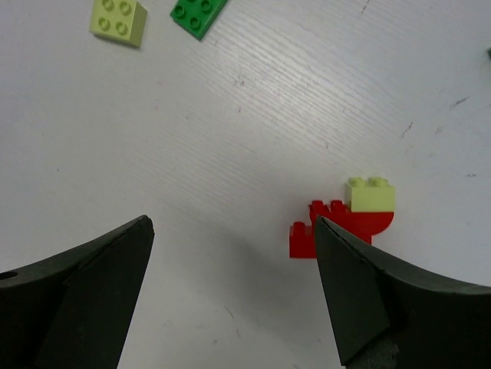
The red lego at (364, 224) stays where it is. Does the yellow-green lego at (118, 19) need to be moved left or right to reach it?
right
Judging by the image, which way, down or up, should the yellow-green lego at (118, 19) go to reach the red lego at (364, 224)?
down
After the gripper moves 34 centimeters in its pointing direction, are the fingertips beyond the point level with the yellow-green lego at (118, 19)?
yes
